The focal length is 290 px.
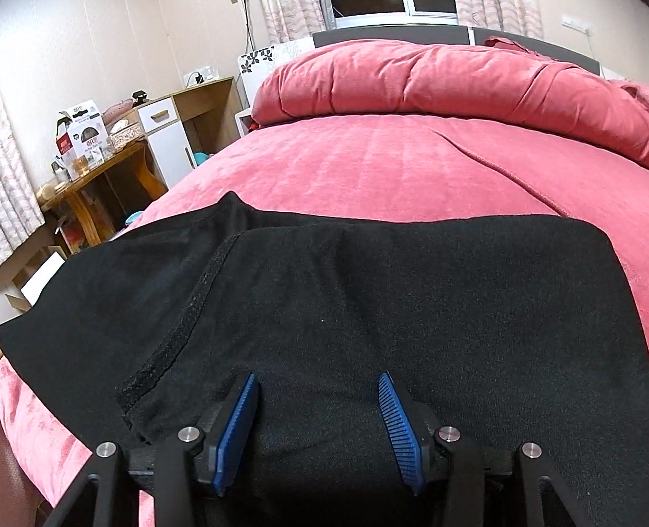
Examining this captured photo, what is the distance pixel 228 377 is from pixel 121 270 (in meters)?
0.193

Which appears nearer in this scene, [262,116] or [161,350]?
[161,350]

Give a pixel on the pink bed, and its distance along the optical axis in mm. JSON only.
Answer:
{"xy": [404, 168], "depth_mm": 319}

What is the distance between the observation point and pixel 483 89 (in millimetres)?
478

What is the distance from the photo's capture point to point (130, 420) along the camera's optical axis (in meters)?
0.118

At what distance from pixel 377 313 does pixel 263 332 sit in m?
0.060

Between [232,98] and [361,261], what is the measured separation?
2315 mm

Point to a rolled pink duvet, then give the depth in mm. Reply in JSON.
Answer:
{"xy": [461, 79], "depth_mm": 489}

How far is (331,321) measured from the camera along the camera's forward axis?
14.5 cm

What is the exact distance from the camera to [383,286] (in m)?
0.153

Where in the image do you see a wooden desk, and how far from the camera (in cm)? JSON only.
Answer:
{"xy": [85, 213], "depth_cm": 91.9}

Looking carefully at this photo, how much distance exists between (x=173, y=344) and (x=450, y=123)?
58.7cm

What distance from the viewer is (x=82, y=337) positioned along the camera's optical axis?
0.592ft

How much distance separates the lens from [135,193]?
135.0 cm

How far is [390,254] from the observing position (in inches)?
6.53

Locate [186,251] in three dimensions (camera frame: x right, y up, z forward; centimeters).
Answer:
(-11.7, 1.3, 22.9)

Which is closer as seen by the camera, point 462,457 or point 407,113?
point 462,457

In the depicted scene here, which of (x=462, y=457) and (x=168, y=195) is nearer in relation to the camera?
(x=462, y=457)

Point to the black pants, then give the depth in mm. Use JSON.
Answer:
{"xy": [390, 311], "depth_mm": 142}

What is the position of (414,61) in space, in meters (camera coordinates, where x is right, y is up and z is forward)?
(0.205, 0.471, 0.530)

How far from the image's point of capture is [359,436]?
100 millimetres
